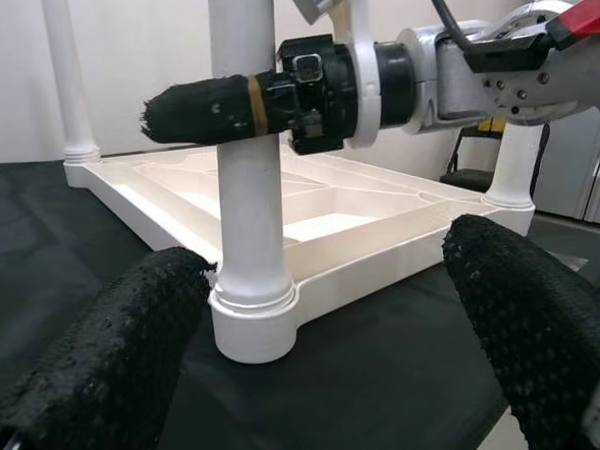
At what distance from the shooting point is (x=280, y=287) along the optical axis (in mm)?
226

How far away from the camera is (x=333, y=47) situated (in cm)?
19.5

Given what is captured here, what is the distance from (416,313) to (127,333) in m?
0.24

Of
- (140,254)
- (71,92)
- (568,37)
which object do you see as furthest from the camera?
(71,92)

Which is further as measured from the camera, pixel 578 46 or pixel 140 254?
pixel 140 254

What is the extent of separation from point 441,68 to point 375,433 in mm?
181

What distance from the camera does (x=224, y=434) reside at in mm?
178

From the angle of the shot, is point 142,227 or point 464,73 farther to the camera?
point 142,227

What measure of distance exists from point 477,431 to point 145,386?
6.90 inches

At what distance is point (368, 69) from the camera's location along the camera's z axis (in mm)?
194

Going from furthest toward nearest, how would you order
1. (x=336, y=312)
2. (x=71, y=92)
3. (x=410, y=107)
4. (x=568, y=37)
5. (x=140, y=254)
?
(x=71, y=92) > (x=140, y=254) > (x=336, y=312) > (x=410, y=107) > (x=568, y=37)

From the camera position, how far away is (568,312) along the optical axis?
6.3 cm

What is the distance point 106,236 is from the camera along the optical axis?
0.39m

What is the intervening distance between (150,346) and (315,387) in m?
0.16

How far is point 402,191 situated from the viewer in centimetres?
45.9

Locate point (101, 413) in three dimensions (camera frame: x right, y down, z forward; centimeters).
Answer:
(-2.8, 2.7, 5.8)

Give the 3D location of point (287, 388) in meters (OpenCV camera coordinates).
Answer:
(-0.006, 0.082, 0.207)

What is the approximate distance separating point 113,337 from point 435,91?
20.3 centimetres

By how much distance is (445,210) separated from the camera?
1.236 feet

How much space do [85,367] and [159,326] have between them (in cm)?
1.5

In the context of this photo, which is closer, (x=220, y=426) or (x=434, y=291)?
(x=220, y=426)

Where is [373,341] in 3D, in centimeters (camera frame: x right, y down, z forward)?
(4.4, 7.0, 24.8)

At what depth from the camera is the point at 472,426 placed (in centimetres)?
19.1
